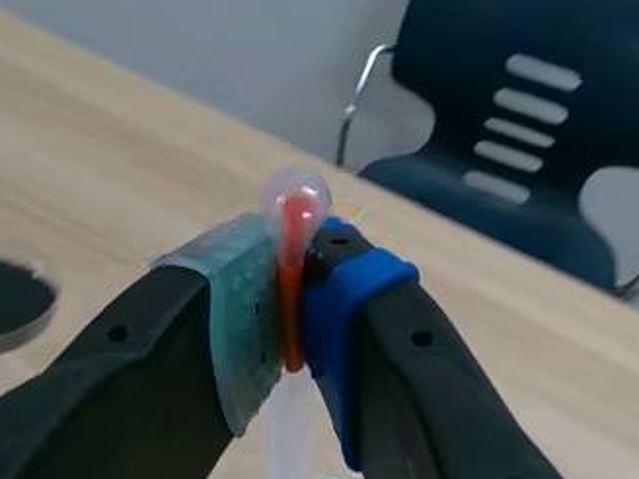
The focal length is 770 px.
Q: please estimate depth for pixel (544,187)
Measure in cm. Digits only.
A: 124.3
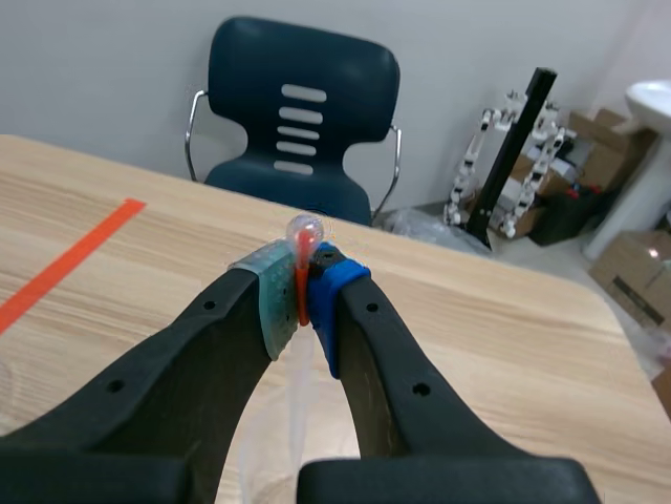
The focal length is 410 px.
Q: please estimate depth for the dropper at pixel (306,228)
Measure in cm. Digits only.
A: 12.0
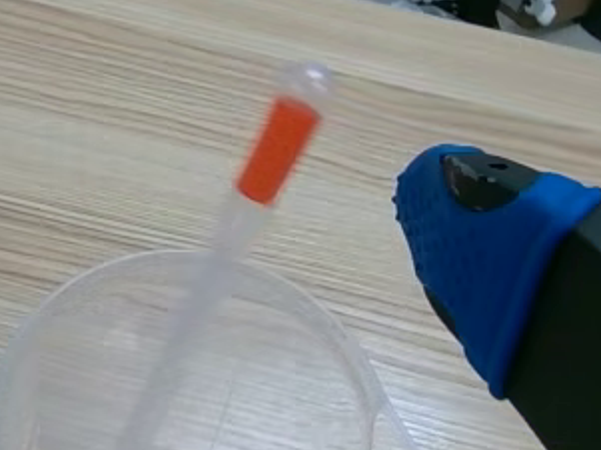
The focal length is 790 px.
Q: please estimate depth for pixel (66,417)
Measure in cm. Digits only.
A: 19.6
